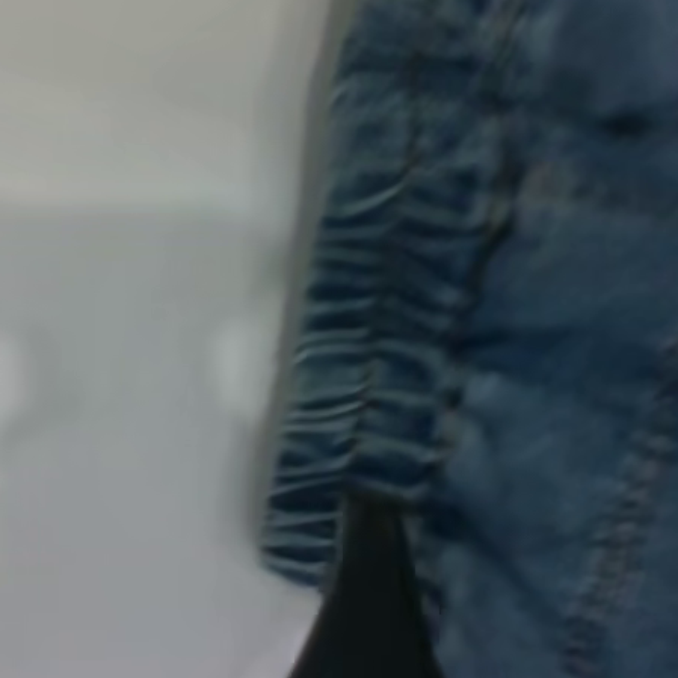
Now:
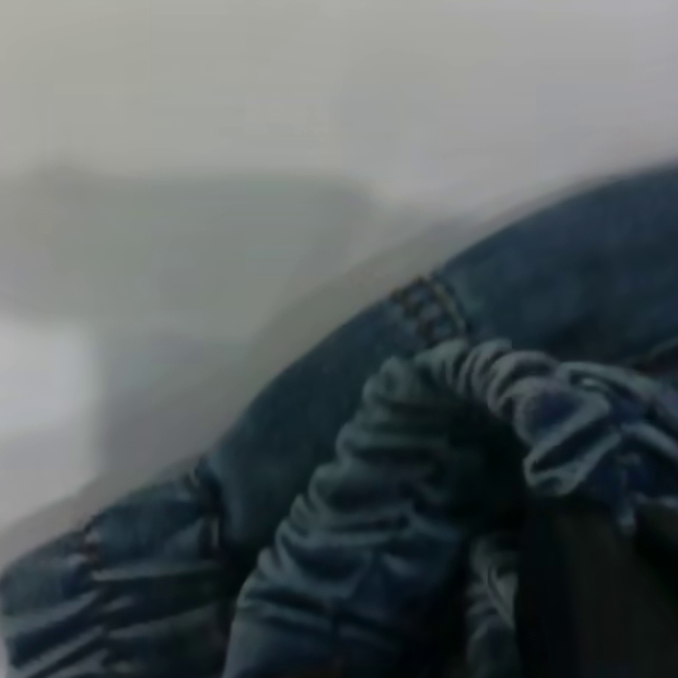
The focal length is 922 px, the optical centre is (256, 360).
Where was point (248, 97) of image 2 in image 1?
out of view
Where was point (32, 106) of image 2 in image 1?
out of view
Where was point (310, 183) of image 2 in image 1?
out of view
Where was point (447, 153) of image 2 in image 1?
out of view
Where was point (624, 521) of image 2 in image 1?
on the gripper
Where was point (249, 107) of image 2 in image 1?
out of view
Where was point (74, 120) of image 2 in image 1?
out of view
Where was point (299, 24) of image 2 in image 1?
out of view
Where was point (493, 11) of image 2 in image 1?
out of view
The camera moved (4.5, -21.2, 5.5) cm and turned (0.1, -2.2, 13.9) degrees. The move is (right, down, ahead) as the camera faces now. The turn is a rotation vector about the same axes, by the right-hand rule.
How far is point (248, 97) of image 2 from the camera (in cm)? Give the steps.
In image 1: out of view, so can't triangulate
Depth by eye ≈ 18.3 cm
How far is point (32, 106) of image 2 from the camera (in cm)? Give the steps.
In image 1: out of view, so can't triangulate
Depth by eye ≈ 17.5 cm
